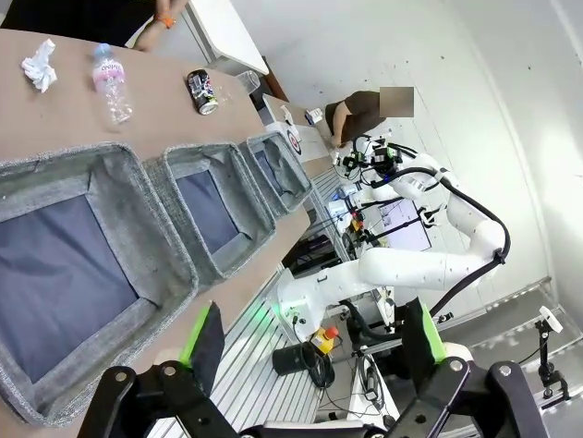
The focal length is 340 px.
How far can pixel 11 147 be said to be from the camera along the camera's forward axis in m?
0.305

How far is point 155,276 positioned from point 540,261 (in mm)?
4359

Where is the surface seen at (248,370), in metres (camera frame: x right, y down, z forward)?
(-0.107, 0.377, 0.778)

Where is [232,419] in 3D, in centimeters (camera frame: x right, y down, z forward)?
(-13.2, 44.3, 64.2)

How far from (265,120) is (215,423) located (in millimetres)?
1913

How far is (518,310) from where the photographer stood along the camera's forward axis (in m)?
3.347

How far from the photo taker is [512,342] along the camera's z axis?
2.989 meters

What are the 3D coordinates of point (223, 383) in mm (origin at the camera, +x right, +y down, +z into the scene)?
(-152, 364, 670)

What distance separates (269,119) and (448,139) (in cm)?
233.6

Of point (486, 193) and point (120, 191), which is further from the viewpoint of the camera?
point (486, 193)

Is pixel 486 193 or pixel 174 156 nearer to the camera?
pixel 174 156

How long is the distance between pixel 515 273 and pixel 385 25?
329.0 cm

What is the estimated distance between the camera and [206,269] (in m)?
0.480

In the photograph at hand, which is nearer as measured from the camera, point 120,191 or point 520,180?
point 120,191

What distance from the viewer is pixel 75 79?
1.432ft

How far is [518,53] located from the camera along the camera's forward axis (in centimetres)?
213.3

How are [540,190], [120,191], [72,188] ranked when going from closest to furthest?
[72,188]
[120,191]
[540,190]

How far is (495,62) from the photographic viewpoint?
267.7 cm

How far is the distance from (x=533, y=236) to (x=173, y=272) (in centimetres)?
415.7

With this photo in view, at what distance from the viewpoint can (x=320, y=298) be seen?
100.7 cm

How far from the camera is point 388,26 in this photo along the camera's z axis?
3168mm

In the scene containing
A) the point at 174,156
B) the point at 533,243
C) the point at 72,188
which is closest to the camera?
the point at 72,188

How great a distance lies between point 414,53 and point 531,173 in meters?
1.861
